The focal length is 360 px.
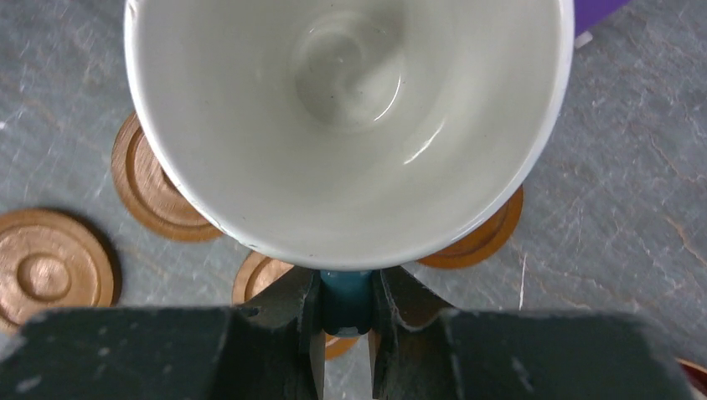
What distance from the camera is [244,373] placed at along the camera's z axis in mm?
38

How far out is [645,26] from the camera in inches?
10.54

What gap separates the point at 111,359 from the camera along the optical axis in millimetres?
31

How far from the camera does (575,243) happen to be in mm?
293

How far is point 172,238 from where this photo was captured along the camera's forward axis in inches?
10.67

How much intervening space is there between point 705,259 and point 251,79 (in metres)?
0.383

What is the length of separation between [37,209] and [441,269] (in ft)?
1.027

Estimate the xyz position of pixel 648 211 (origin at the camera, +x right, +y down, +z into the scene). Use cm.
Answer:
(23.8, 0.9, 29.0)

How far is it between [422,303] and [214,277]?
0.813 feet

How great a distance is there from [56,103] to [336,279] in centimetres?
28.3

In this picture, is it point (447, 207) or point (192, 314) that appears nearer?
point (192, 314)

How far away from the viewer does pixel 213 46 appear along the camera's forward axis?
8.8 centimetres

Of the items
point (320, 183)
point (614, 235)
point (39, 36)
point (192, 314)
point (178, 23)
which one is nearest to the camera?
point (192, 314)

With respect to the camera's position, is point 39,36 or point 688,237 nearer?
point 39,36

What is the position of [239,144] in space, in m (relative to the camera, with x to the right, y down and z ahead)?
(-0.029, -0.014, 0.091)

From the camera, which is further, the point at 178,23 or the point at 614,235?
the point at 614,235

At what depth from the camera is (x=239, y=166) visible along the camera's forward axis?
87 mm

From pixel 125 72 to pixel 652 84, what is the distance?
0.394 metres

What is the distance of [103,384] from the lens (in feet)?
0.098

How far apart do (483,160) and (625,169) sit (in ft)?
0.889

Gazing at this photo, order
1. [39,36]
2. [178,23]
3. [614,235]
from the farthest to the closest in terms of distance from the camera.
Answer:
[614,235]
[39,36]
[178,23]

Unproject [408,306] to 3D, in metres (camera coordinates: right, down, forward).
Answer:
(0.012, 0.022, 0.076)

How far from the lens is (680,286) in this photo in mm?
301
